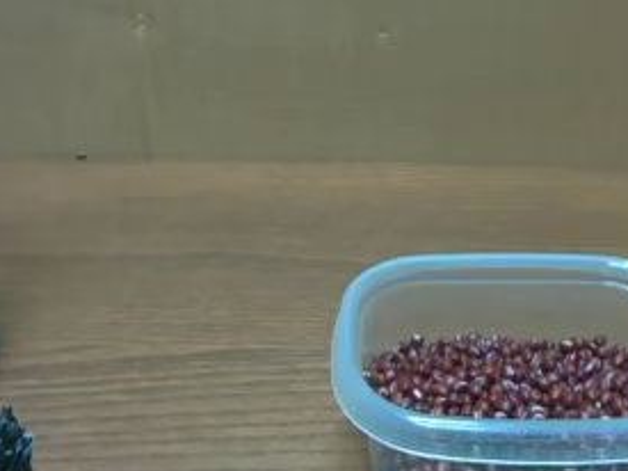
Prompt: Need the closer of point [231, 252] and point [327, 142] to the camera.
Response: point [231, 252]

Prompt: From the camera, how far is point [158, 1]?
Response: 57.8 cm

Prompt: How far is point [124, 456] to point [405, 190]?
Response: 30.7 cm

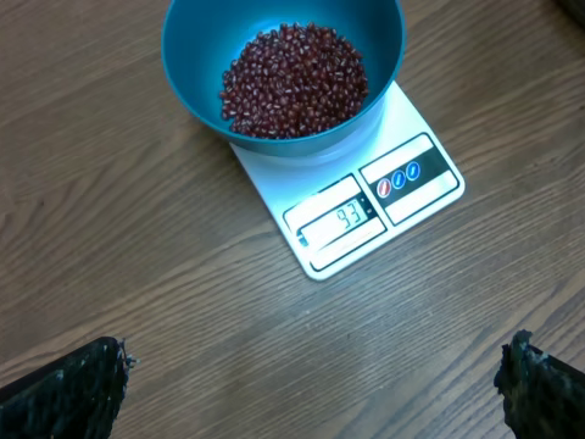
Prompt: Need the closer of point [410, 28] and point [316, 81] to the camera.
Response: point [316, 81]

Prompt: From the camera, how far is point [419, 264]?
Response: 32.1 cm

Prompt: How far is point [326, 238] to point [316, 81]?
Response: 12.8 cm

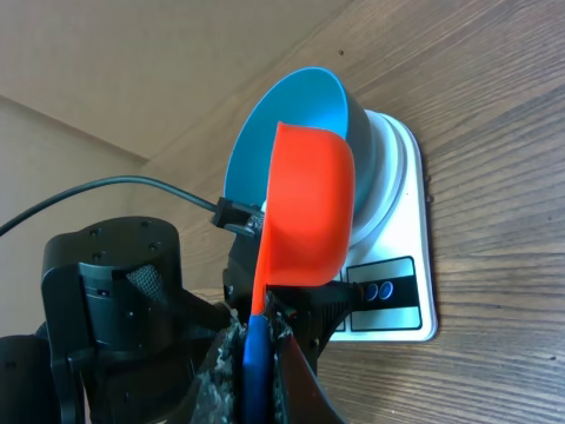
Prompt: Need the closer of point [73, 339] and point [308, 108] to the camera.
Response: point [73, 339]

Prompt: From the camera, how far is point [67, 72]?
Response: 68.9 cm

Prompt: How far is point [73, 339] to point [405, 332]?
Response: 22.6 cm

